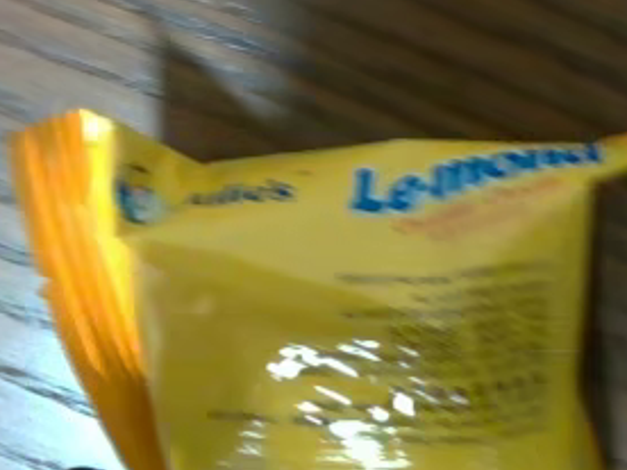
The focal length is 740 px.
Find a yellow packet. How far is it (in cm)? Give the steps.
Pixel: (321, 303)
Edge pixels: (57, 325), (579, 346)
Size in pixels = √((579 − 57)² + (346 − 325)²) = 522 px
True size ≈ 6.7 cm
Distance = focal length × true size ÷ size in pixels = 740 × 6.7 ÷ 522 = 9.5 cm
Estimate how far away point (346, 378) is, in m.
0.090
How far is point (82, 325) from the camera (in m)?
0.093
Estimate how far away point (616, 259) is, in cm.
10.7
